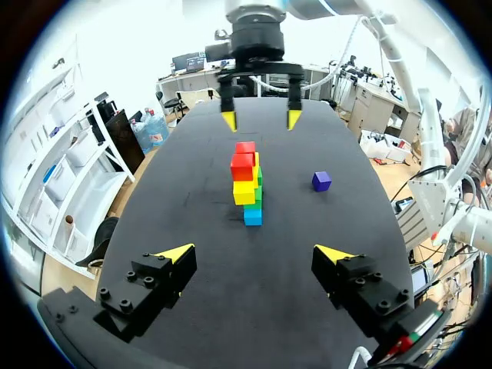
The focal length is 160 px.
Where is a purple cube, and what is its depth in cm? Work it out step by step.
Location: (322, 181)
Edges: (322, 171), (322, 191)
Span in the image = 191 - 171 = 20 px
Physical span: about 4.2 cm
Depth = focal length * physical span / span in the image = 160 * 4.2 / 20 = 33.6 cm
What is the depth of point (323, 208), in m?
0.309
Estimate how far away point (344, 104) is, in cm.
212.0
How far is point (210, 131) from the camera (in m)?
0.518
